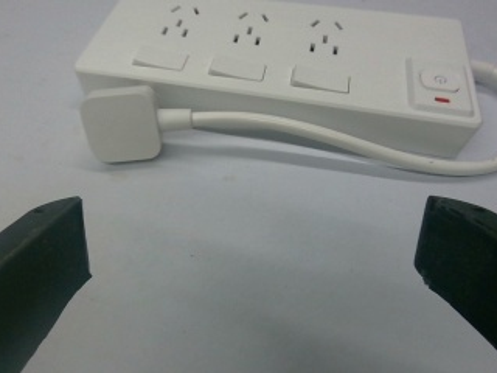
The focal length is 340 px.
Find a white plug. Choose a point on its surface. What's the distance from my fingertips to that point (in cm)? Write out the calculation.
Where the fingertips would meet: at (245, 205), depth ~ 11.2 cm
White plug: at (121, 122), depth ~ 16.4 cm
Ahead = object depth - fingertip depth = 16.4 - 11.2 = 5.2 cm
Right of the fingertips ~ -5.6 cm
Down from the fingertips ~ -3.8 cm
Total distance = sqrt(ahead**2 + right**2 + down**2) = sqrt(5.2**2 + (-5.6)**2 + (-3.8)**2) = 8.5 cm
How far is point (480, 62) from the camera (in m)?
0.198
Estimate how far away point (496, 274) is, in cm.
7.0
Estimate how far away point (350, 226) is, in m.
0.158
